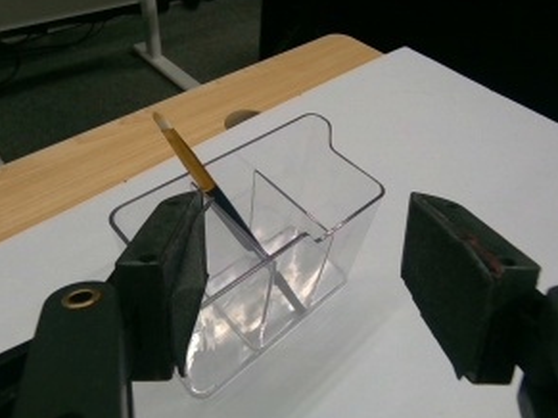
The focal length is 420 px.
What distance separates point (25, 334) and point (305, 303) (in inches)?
6.44

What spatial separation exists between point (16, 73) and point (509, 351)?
190.2cm

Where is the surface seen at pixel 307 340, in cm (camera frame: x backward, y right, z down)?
(-25.3, 1.7, 8.0)

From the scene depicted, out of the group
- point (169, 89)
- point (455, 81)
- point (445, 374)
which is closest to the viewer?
point (445, 374)

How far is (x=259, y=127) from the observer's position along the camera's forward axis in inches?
15.20

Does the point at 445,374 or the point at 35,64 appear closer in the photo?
the point at 445,374

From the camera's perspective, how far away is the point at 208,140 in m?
0.367

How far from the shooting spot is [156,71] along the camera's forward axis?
5.452 feet

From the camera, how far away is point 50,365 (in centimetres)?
5.3

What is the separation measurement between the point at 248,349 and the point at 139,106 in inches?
56.79

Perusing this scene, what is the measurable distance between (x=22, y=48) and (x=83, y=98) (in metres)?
0.476

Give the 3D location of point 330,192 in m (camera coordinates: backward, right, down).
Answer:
(-0.251, 0.031, -0.010)

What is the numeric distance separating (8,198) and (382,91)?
1.213 feet

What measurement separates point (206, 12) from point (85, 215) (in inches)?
81.00

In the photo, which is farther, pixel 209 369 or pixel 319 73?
pixel 319 73

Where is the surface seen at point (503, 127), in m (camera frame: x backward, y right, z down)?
(-0.426, 0.226, -0.083)

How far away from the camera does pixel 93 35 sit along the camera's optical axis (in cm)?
181.1

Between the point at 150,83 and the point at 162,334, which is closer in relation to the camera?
the point at 162,334

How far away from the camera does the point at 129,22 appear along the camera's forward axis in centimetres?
192.8

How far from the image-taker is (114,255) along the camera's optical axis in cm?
27.8

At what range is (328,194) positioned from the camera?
25.2 centimetres

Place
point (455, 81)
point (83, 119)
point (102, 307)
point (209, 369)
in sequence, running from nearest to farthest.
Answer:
point (102, 307)
point (209, 369)
point (455, 81)
point (83, 119)

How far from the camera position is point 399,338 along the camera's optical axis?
0.261m
